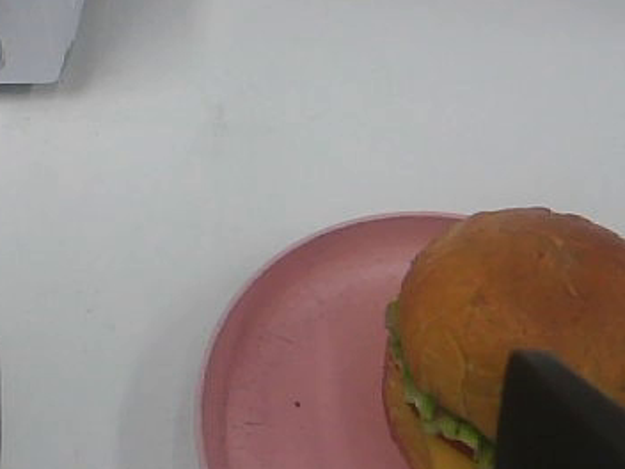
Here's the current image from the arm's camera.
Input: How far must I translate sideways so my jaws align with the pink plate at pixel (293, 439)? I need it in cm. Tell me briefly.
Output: Approximately 1.8 centimeters to the right.
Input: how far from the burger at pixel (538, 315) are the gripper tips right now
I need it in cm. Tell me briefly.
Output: Close to 16.5 centimeters.
